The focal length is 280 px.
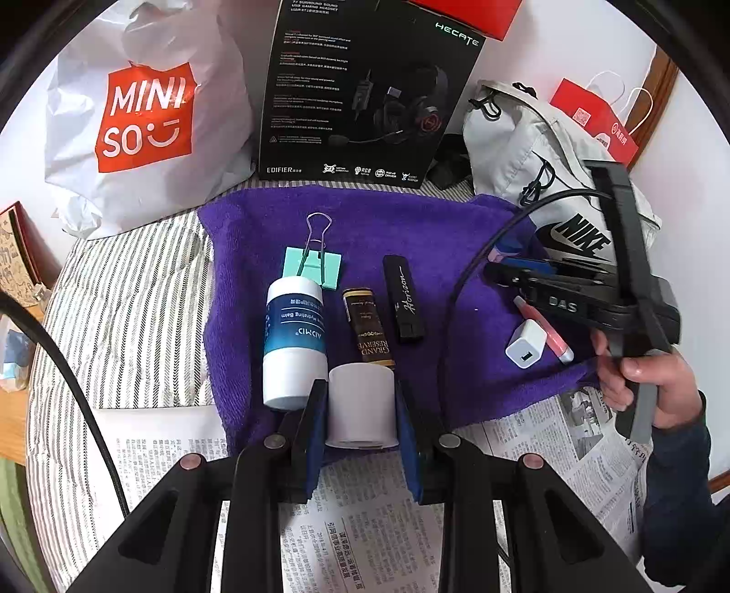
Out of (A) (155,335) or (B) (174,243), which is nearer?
(A) (155,335)

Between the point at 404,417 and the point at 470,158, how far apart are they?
389 mm

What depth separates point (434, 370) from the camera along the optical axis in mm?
192

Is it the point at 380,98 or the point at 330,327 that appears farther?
the point at 380,98

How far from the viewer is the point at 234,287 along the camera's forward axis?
0.521 ft

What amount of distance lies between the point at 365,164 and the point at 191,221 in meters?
0.203

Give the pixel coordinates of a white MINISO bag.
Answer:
[146,119]

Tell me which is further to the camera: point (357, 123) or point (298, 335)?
point (357, 123)

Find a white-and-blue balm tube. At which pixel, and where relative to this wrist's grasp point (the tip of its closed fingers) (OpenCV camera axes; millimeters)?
(296, 337), offset (-33, -24, 13)

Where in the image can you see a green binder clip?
(312, 269)

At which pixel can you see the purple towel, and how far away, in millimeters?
[411, 227], 268 millimeters

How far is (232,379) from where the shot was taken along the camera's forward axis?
12.5cm

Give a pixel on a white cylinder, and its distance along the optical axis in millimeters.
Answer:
(362, 403), 102 millimeters

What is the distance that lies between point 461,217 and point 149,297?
31.0cm

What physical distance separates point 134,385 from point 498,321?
29.6 cm

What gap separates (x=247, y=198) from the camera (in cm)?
20.3

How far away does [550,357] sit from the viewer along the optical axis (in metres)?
0.226

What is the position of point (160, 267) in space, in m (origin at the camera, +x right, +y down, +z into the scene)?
(-0.170, -0.043, 0.191)

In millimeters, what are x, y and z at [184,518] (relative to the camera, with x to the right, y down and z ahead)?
(-41, 47, 43)

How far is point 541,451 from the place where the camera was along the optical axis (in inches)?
6.89

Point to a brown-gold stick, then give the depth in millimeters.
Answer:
[369,330], 186 millimeters

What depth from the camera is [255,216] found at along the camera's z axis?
0.207 metres

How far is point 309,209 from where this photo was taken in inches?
8.98
